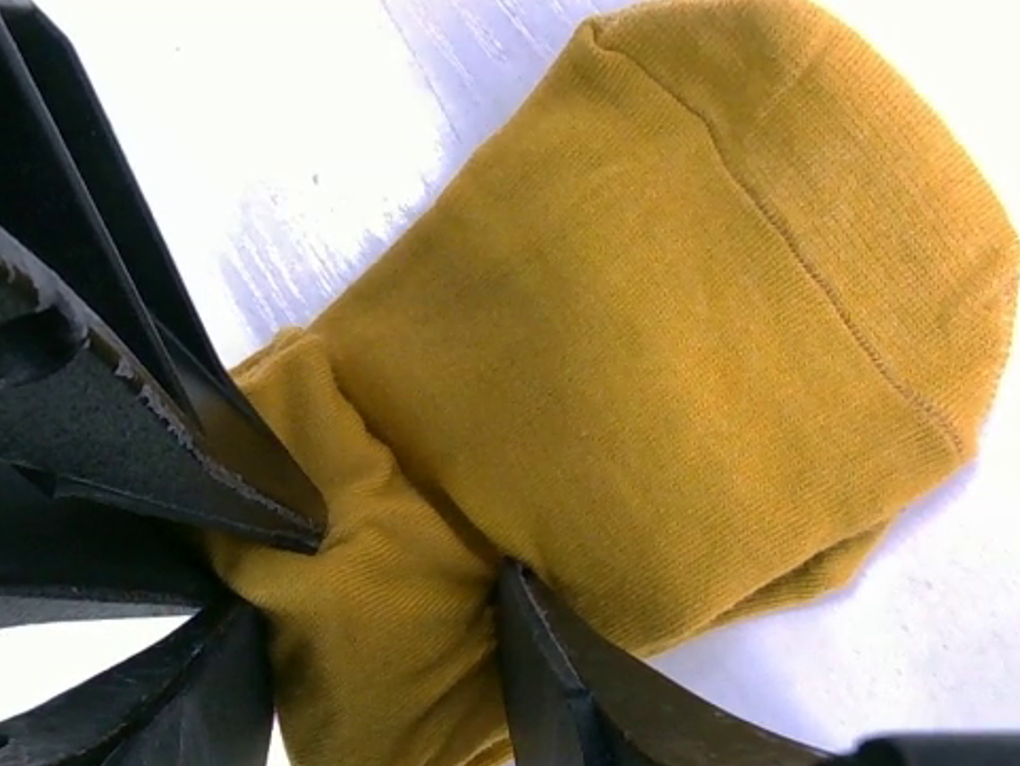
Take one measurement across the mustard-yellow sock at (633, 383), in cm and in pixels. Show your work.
Actual size ≈ 12.8 cm
Endpoints: (285, 733), (919, 98)
Apparent size = √((919 − 285)² + (733 − 98)²) = 897 px
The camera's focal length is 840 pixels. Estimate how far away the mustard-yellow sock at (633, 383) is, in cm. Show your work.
Distance = focal length × actual size ÷ apparent size = 840 × 12.8 ÷ 897 = 12.0 cm
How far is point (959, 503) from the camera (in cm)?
11.7
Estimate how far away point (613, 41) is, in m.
0.122
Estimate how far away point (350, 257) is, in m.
0.157
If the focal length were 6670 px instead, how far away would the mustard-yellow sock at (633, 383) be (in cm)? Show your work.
Distance = focal length × actual size ÷ apparent size = 6670 × 12.8 ÷ 897 = 95.2 cm
